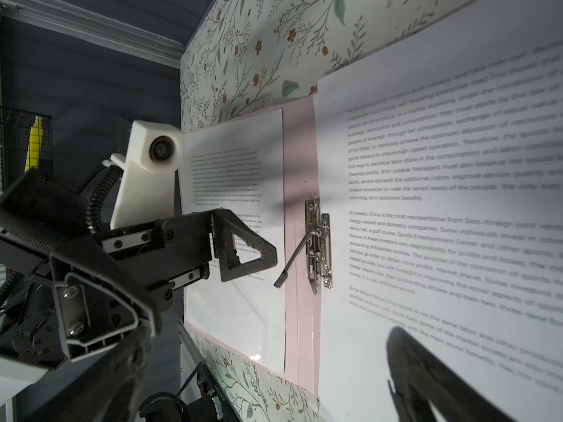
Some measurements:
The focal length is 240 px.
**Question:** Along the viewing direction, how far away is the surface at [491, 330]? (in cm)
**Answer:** 14.8 centimeters.

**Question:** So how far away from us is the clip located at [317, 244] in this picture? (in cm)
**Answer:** 25.3 centimeters.

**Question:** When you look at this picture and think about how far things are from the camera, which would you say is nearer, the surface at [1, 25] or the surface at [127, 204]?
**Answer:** The surface at [127, 204].

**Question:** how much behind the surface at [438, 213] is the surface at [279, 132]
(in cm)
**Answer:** 12.6 centimeters.

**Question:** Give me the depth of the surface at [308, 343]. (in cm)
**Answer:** 26.9 centimeters.

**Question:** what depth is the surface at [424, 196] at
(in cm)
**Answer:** 17.2 centimeters.

